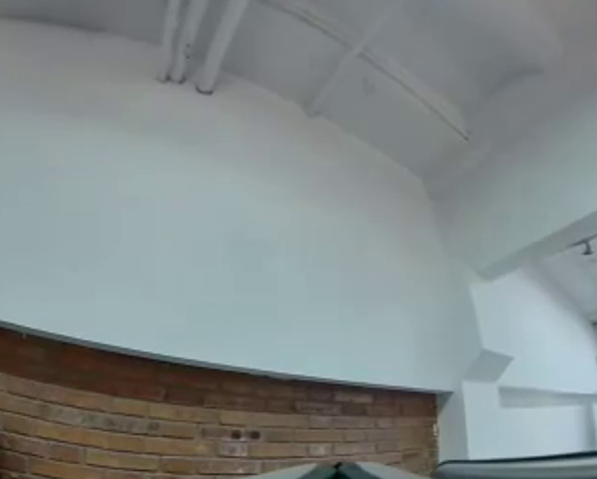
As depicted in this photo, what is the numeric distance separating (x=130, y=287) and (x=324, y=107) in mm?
1651

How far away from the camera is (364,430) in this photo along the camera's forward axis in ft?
3.624

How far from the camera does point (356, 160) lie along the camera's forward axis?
1.955 meters

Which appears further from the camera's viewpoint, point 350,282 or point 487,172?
point 487,172

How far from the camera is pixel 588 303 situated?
9.720 feet

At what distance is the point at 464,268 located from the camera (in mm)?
1626

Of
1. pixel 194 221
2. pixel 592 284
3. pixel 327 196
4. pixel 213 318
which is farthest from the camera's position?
pixel 592 284

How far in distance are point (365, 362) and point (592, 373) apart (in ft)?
13.510

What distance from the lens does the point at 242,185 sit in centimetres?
137.7

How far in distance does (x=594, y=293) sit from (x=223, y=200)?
4.605m

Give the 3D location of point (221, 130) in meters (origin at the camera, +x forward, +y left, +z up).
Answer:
(1.516, 0.389, 0.567)

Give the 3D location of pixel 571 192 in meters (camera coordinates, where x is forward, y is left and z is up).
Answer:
(1.224, -1.422, 0.363)

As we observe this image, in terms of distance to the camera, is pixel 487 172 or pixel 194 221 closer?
pixel 194 221

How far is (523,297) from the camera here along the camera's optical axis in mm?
2008

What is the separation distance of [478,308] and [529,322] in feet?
3.245

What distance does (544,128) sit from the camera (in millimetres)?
1470

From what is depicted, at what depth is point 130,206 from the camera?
107.0 cm

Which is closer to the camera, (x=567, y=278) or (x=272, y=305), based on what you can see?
(x=272, y=305)

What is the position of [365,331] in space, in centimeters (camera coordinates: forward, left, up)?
(125.5, -31.2, -41.7)

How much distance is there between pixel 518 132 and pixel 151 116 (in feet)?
6.831

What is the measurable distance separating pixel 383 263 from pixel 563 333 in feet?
8.696

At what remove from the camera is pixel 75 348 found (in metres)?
0.819

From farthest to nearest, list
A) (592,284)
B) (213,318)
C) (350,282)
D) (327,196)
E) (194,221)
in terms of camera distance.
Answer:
1. (592,284)
2. (327,196)
3. (350,282)
4. (194,221)
5. (213,318)
